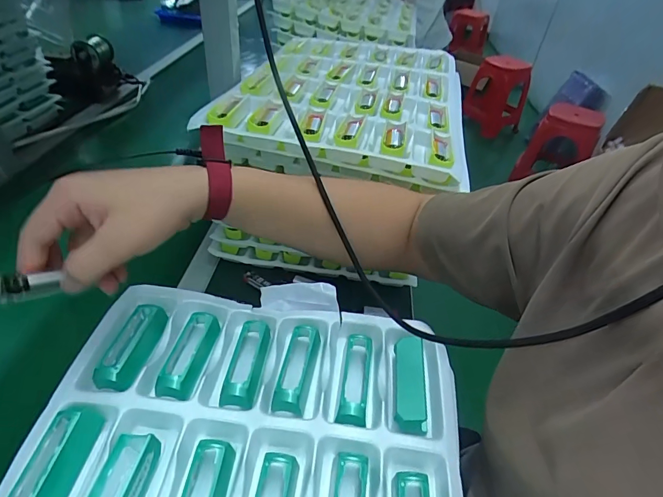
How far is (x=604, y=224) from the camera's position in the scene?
25.2 centimetres

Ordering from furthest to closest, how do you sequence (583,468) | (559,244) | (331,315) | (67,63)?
(67,63) > (331,315) > (559,244) > (583,468)

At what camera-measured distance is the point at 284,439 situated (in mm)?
309

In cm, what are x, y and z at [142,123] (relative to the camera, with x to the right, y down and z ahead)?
(-55.1, -36.5, 116.7)

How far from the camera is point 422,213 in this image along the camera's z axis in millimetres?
406

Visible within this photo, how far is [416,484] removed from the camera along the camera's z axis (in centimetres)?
27.8

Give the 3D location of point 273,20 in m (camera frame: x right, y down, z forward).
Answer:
(-0.126, -0.498, 0.876)

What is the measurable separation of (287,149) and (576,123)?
8.123ft

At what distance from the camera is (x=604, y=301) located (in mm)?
241

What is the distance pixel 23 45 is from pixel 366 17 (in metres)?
0.789

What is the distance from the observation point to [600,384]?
0.232 m

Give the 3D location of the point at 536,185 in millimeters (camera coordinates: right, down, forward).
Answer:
(162, -50, 318)

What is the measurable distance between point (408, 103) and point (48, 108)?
870mm

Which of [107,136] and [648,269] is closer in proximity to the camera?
[648,269]

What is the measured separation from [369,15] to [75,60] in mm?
740

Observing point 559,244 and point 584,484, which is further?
point 559,244

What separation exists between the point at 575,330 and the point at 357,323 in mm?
189

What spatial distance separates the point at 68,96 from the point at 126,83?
149 millimetres

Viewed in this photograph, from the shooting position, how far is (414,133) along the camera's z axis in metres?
0.514

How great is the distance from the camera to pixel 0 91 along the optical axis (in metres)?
0.838

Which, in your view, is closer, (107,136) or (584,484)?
(584,484)

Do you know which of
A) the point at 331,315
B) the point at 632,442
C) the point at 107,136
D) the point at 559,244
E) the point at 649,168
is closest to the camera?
the point at 632,442

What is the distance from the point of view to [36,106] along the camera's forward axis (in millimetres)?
914
